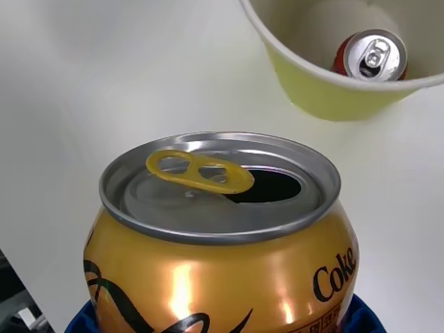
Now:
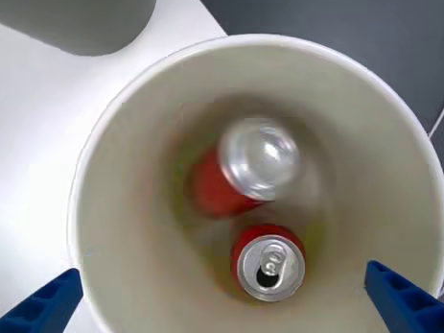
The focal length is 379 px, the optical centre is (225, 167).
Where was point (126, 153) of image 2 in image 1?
out of view
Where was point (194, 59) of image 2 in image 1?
out of view
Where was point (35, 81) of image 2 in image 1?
out of view
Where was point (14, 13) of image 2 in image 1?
out of view
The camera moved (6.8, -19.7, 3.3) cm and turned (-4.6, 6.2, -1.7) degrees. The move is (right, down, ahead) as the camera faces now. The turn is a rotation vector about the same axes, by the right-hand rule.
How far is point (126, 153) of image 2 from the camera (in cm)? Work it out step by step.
Match in image 1: out of view, so can't triangulate
Depth: about 25.2 cm
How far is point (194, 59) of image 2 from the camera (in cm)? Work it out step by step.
Match in image 1: out of view, so can't triangulate
Depth: about 21.0 cm
